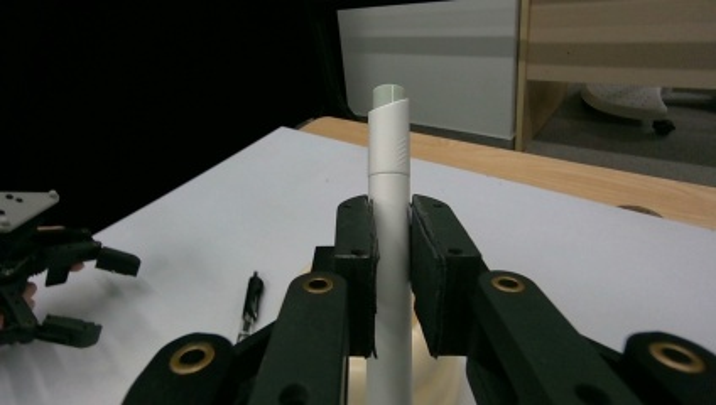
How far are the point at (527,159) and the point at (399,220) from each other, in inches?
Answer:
17.7 in
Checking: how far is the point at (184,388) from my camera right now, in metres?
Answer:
0.050 m
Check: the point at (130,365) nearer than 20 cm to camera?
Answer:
no
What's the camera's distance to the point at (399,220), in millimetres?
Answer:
97 mm
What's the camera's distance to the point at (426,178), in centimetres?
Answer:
45.9 cm
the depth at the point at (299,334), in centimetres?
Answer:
5.7 cm
